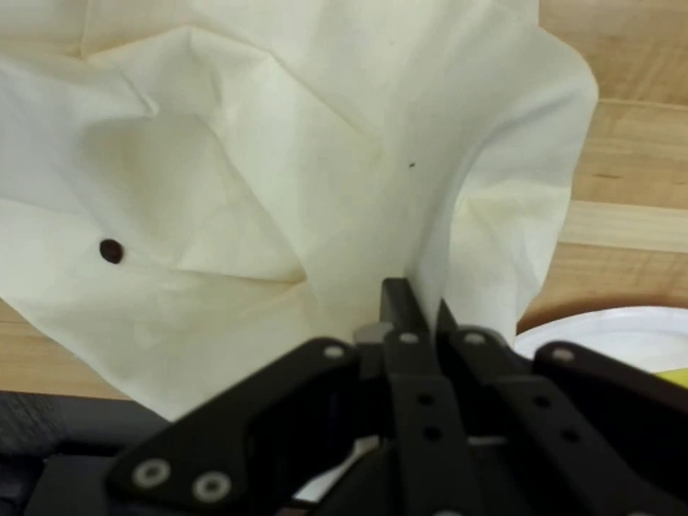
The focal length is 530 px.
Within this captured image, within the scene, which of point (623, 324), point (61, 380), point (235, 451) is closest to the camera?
point (235, 451)

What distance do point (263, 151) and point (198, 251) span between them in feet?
0.182

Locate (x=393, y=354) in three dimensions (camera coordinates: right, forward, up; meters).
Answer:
(0.011, 0.120, -0.022)

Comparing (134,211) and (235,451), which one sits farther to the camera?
(134,211)

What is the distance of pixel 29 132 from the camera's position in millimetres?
209

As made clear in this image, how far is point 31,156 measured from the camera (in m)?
0.215

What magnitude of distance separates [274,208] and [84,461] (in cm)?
236.7

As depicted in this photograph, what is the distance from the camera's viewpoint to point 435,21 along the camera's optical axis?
19.0cm

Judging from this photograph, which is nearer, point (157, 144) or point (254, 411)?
point (254, 411)

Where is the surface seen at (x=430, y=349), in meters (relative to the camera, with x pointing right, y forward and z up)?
(0.020, 0.124, -0.021)

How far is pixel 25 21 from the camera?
0.678 ft

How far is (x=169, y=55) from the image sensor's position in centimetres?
20.3

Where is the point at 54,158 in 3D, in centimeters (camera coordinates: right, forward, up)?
(-12.1, 21.3, 4.1)

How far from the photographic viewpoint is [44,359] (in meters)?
0.364

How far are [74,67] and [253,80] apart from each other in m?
0.071

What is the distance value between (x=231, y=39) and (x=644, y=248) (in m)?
0.238

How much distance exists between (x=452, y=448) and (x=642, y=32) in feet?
0.694

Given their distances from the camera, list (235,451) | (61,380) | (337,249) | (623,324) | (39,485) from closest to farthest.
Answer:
(235,451) → (337,249) → (623,324) → (61,380) → (39,485)

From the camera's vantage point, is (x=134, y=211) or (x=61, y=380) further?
(x=61, y=380)

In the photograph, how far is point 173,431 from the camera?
9.1 centimetres

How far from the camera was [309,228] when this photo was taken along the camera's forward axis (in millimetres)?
218

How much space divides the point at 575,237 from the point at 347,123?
152 millimetres

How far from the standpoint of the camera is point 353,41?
19.8 cm
